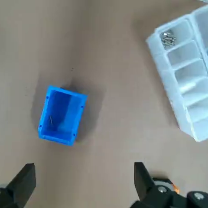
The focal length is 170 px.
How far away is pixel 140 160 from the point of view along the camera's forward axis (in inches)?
24.20

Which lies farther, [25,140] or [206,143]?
[206,143]

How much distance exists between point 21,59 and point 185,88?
0.534m

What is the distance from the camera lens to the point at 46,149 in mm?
578

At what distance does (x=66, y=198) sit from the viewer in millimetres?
610

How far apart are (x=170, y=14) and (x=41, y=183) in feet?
2.395

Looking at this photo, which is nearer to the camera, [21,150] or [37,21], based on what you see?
[37,21]

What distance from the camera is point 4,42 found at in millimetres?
518

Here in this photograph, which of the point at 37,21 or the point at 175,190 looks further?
the point at 175,190

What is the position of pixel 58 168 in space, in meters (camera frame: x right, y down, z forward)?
(-0.162, 0.229, 0.591)

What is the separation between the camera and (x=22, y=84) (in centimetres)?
54.1

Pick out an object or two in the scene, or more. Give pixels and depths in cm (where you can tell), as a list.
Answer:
- blue storage box (61, 116): 56.3 cm
- clear compartment organizer (199, 65)
- long screw (50, 120): 55.2 cm

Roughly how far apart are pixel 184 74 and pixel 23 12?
557 mm

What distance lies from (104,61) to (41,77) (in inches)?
8.40

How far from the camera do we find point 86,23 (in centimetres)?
53.3

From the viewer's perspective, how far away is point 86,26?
21.04 inches

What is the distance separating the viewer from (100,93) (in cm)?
56.8

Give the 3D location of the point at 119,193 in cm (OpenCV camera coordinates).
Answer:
(5.7, 33.3, 62.6)
